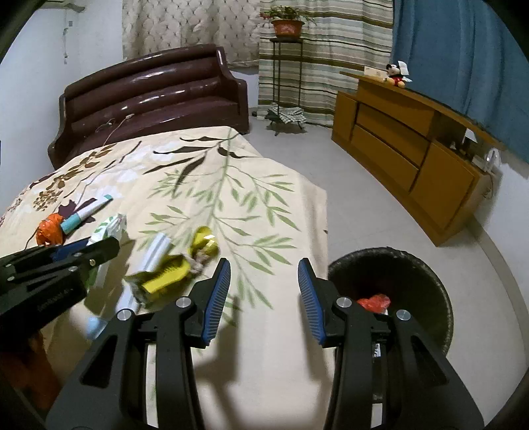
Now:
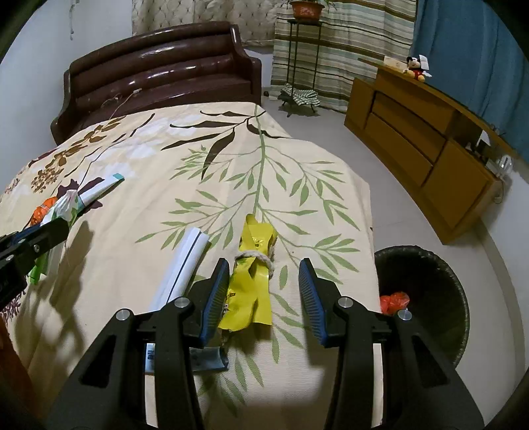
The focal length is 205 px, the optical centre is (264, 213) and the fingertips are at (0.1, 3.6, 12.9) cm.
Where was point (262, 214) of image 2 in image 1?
[215, 221]
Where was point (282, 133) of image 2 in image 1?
[250, 153]
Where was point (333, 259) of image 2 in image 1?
[268, 254]
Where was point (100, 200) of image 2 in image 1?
[93, 216]
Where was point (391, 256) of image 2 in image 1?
[361, 258]
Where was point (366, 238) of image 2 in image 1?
[306, 238]
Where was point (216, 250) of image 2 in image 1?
[177, 251]
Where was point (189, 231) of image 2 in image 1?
[157, 236]
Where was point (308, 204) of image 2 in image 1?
[254, 211]
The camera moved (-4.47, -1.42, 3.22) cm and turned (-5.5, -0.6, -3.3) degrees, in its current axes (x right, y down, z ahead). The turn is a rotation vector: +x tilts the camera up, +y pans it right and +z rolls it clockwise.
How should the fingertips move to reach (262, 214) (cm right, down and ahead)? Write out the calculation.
Match in image 1: (215, 221)
Lens distortion: small
With the camera's turn undone = (215, 221) rotated by (5.5, 0.6, 3.3) degrees = (217, 199)
Shift in x = 217 − 262 = -45 px
Pixels from centre = 217 − 264 = -47 px
Depth = (focal length × move right − pixels from centre × move ahead) ÷ shift = (205 × (-4.47) − (-47) × 3.22) ÷ (-45) = (-916.35 − (-151.34)) ÷ (-45) = -765.01 ÷ (-45) = 17.0 cm
Right of the camera = (x − centre x) × depth ÷ focal length = (262 − 264) × 17.0 ÷ 205 = -0.2 cm
Down from the camera = (y − centre y) × depth ÷ focal length = (214 − 213) × 17.0 ÷ 205 = 0.1 cm
Offset = (right, down, depth) − fingertips = (-0.2, 0.1, 17.0) − (0.1, 3.6, 12.9) = (-0.3, -3.5, 4.1) cm
If I closed now, would that point be between the fingertips? no
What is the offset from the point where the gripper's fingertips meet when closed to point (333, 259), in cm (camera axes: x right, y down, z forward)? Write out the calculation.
Match in image 1: (268, 254)
Lens distortion: small
With the camera's turn undone = (268, 254) rotated by (5.5, 0.6, 3.3) degrees = (268, 234)
Shift in x = 268 − 333 = -65 px
Pixels from centre = 268 − 264 = 4 px
Depth = (focal length × move right − pixels from centre × move ahead) ÷ shift = (205 × (-4.47) − 4 × 3.22) ÷ (-65) = (-916.35 − 12.88) ÷ (-65) = -929.23 ÷ (-65) = 14.3 cm
Right of the camera ≈ 5.1 cm
Down from the camera ≈ 3.4 cm
Offset = (right, down, depth) − fingertips = (5.1, 3.4, 14.3) − (0.1, 3.6, 12.9) = (5.0, -0.2, 1.4) cm
If I closed now, would that point be between the fingertips? maybe
